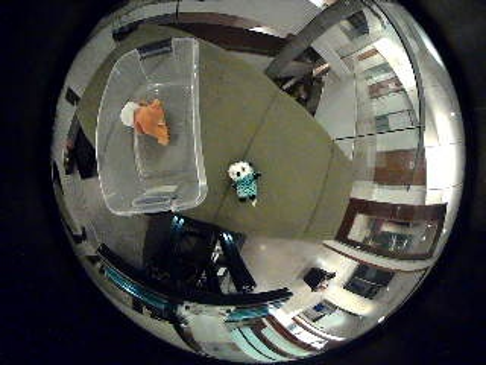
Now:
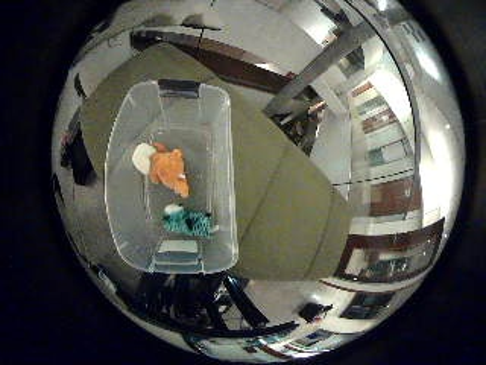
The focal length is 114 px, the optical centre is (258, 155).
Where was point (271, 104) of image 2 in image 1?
[270, 66]
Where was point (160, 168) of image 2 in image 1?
[141, 118]
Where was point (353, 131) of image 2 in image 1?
[358, 94]
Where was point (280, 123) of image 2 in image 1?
[282, 86]
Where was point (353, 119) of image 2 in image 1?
[358, 82]
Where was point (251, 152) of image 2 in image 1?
[234, 98]
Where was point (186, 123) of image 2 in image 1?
[167, 80]
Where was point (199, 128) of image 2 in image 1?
[180, 81]
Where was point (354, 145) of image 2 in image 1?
[359, 108]
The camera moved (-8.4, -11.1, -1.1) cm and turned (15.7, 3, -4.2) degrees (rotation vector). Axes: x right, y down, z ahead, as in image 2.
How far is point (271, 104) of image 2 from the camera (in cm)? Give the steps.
Same point in image 1: (270, 66)
Lens distortion: too large to triangulate
Depth ≈ 467.8 cm
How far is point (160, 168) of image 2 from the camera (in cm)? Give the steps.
Same point in image 1: (141, 118)
Lens distortion: too large to triangulate
Depth ≈ 24.6 cm
